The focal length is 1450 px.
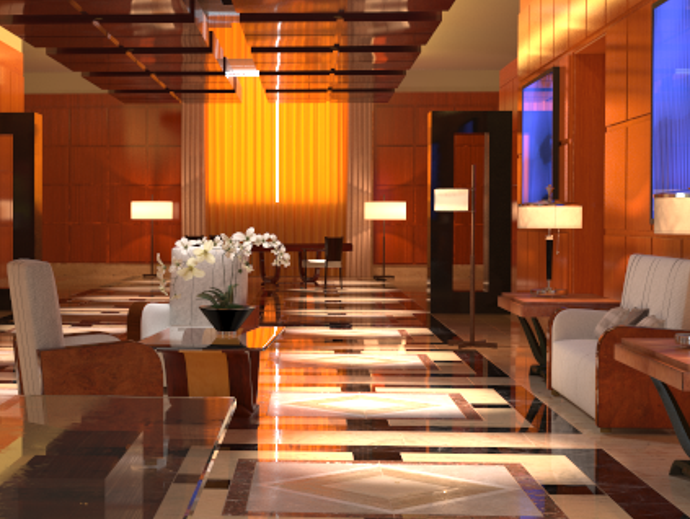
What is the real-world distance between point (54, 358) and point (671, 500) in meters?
2.69

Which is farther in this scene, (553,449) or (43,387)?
(553,449)

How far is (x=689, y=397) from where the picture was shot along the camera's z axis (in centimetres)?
795

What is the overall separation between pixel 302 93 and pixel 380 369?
1371cm

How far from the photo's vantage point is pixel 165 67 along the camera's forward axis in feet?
65.9

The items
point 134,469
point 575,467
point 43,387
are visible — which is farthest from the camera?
point 575,467

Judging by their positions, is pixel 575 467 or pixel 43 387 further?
pixel 575 467

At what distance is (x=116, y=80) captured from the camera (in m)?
21.9

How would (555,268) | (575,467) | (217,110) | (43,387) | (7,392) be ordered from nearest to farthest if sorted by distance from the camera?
(43,387) → (575,467) → (7,392) → (555,268) → (217,110)

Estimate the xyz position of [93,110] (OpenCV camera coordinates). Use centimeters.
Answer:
(-516, -307, 2935)

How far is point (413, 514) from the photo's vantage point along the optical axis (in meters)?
5.72

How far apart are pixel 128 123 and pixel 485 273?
13.0 meters

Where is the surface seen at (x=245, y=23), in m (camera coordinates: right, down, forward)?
(-1.08, -2.56, 15.64)

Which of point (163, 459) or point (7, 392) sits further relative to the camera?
point (7, 392)

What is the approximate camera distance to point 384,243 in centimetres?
2900

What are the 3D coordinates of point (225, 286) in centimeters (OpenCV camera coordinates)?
(-81, 18, 981)

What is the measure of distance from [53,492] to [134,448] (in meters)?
0.43

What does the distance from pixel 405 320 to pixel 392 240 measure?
506 inches

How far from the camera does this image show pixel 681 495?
625 cm

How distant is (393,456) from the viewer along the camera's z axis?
7.13 meters

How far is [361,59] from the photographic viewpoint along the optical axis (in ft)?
63.2

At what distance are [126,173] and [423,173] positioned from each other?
6.05 meters

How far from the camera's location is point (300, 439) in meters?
7.61
